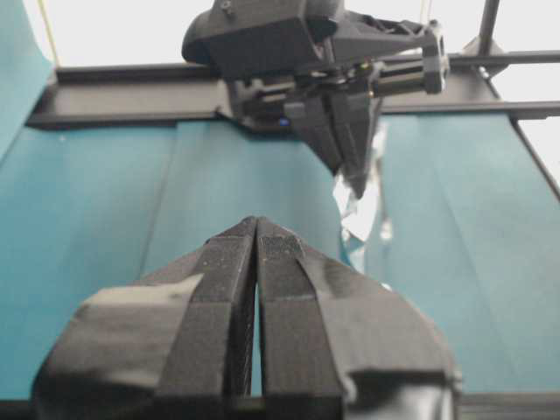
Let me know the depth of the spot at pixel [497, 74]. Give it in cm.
90.3
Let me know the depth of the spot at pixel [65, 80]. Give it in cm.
94.1
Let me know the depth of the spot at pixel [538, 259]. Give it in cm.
57.0
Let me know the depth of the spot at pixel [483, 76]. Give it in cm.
89.1
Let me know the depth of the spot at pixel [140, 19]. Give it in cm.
143.5
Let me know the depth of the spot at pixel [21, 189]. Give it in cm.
71.1
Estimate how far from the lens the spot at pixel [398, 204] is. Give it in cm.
64.7
